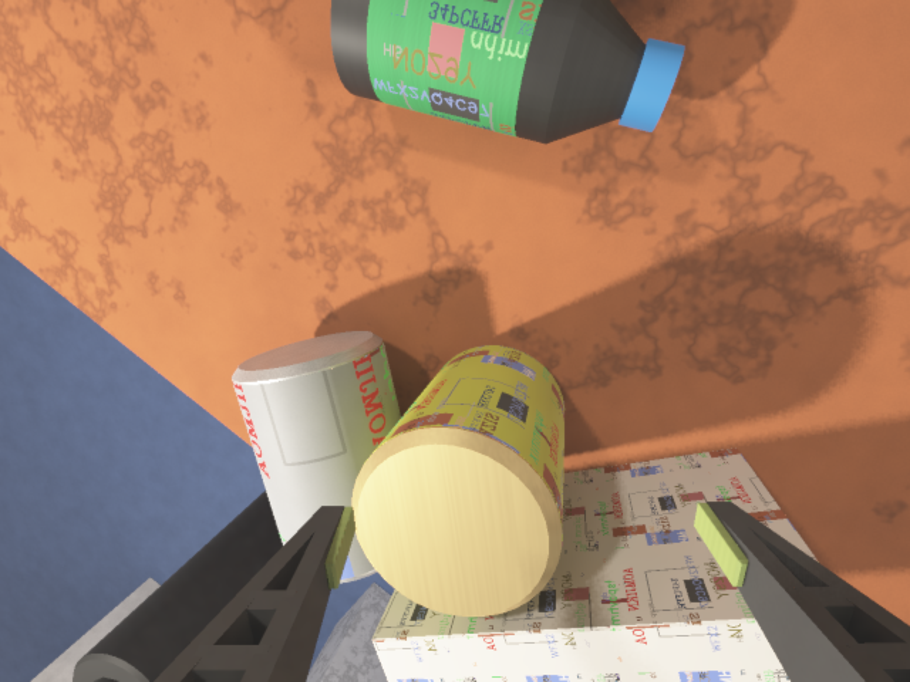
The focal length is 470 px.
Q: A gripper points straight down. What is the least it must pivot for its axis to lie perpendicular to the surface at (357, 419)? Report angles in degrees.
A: Roughly 53°
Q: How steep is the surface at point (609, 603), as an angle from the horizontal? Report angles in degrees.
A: Roughly 90°
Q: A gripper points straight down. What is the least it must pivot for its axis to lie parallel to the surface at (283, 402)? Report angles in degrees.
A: Roughly 82°
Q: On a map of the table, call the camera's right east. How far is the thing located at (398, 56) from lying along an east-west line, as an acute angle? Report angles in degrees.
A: Roughly 15°
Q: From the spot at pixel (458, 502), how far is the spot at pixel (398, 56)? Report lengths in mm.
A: Roughly 163 mm
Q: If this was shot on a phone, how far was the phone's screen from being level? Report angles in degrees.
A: Roughly 20°
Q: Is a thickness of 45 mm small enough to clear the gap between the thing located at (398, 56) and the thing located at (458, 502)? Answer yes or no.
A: Yes
